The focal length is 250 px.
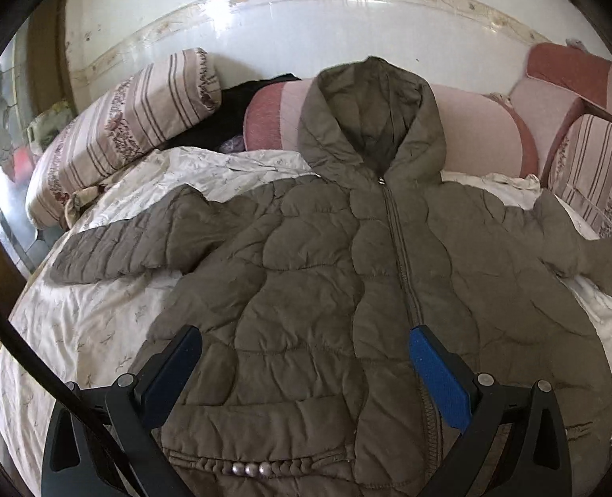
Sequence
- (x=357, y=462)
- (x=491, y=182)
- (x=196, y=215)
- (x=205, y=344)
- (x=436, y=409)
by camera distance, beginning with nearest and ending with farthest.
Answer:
(x=357, y=462) < (x=436, y=409) < (x=205, y=344) < (x=196, y=215) < (x=491, y=182)

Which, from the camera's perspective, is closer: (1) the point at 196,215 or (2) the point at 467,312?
(2) the point at 467,312

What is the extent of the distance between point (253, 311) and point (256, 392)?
74 mm

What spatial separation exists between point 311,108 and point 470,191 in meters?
0.320

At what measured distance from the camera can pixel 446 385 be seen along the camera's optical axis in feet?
0.215

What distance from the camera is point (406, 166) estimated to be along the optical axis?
1.252 ft

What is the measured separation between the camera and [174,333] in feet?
0.630

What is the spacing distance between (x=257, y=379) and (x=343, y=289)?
0.115 metres

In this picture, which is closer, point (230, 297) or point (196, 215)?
point (230, 297)

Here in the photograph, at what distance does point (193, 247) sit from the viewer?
0.878 feet

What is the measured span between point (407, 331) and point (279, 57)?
0.815 meters

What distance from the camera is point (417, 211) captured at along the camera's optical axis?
32.8cm

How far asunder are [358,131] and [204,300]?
0.389 m

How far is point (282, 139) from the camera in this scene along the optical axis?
0.503 m

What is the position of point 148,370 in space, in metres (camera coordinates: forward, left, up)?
(0.066, 0.057, -0.043)

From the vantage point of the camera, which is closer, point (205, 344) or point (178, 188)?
point (205, 344)

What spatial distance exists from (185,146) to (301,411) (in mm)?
620

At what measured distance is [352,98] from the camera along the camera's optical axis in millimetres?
392

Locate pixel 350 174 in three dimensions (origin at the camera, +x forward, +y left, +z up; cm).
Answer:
(38.9, -7.3, 12.3)

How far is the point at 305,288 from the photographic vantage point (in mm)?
230

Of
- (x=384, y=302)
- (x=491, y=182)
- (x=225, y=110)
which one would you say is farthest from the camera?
(x=225, y=110)

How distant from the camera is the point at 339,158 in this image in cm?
41.1

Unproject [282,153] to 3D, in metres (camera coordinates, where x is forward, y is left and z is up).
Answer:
(0.510, 0.051, 0.210)
